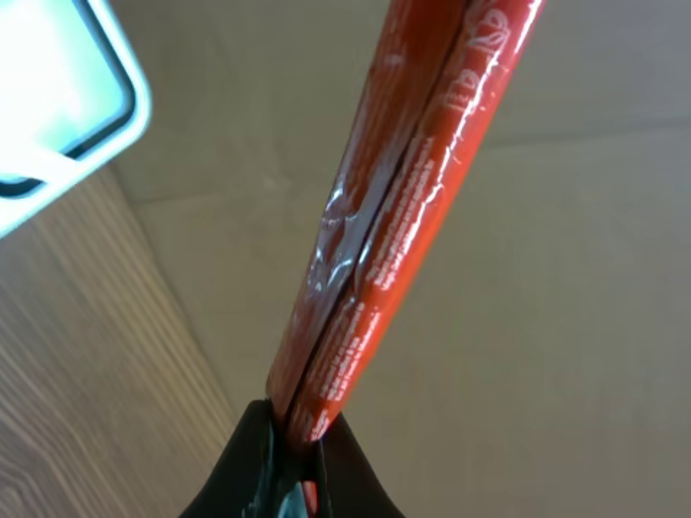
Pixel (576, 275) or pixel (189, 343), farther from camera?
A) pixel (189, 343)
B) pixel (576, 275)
A)
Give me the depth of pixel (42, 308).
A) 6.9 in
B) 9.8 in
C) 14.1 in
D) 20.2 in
B)
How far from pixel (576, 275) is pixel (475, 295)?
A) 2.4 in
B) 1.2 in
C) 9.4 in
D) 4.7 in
A)
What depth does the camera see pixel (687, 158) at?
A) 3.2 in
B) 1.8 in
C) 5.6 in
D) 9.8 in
D)
